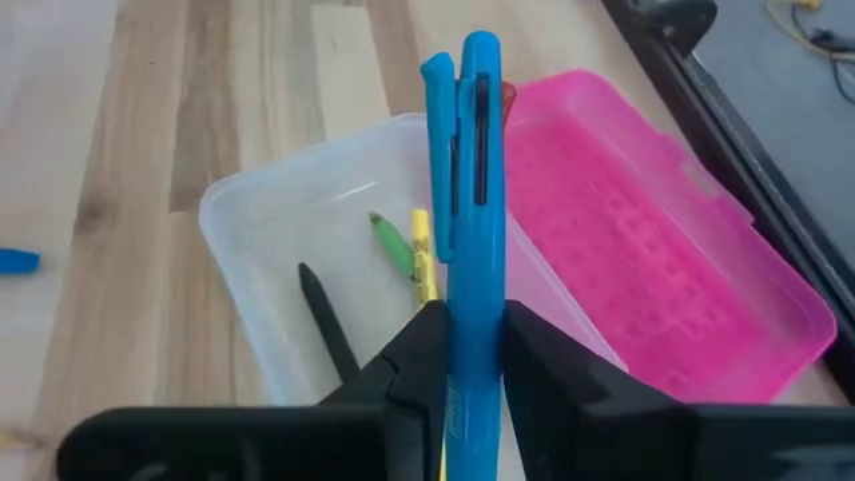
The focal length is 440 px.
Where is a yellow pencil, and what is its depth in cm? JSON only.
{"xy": [422, 253], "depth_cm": 22.1}
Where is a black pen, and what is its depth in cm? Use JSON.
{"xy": [310, 285], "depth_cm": 21.6}
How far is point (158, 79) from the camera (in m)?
0.27
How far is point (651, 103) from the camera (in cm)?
34.2
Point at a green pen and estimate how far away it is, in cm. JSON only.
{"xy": [396, 246], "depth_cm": 22.8}
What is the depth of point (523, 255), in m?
0.21
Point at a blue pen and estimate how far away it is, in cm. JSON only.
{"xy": [464, 100], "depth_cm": 9.1}
